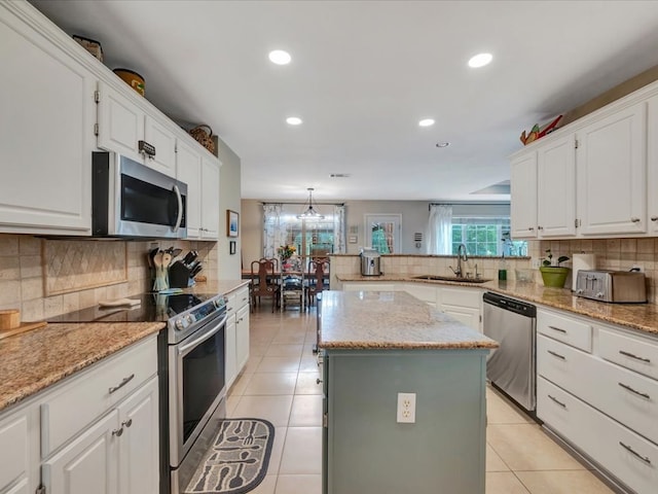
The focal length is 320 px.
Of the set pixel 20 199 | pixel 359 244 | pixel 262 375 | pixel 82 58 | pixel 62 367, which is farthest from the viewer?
pixel 359 244

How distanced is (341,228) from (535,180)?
219 inches

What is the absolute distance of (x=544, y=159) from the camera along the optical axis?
8.79 ft

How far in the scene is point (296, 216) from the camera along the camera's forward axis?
8.09m

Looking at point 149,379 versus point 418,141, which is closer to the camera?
point 149,379

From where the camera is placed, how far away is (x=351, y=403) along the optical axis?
1302mm

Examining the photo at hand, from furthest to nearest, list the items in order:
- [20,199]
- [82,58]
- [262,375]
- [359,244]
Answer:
[359,244] > [262,375] > [82,58] > [20,199]

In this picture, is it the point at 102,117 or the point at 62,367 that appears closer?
the point at 62,367

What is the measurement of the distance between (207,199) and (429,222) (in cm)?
640

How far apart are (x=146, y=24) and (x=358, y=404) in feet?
6.84

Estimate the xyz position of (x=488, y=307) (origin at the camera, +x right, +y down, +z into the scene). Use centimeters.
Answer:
(145, 55, 292)

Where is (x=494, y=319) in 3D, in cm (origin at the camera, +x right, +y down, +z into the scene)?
(145, 64, 282)

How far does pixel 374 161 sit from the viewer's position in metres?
4.35

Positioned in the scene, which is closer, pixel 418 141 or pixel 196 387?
pixel 196 387

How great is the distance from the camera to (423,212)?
8195 millimetres

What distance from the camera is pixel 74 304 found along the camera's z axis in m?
1.80

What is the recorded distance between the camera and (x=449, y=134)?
3275mm

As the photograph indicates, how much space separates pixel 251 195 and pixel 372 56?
581 centimetres

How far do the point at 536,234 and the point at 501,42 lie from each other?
5.58 feet

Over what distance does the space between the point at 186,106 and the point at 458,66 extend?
2049 millimetres

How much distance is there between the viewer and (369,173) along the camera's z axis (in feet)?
16.7

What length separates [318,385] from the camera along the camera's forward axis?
114 inches

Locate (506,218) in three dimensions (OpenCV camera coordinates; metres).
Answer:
(4.55, -0.73, 8.23)
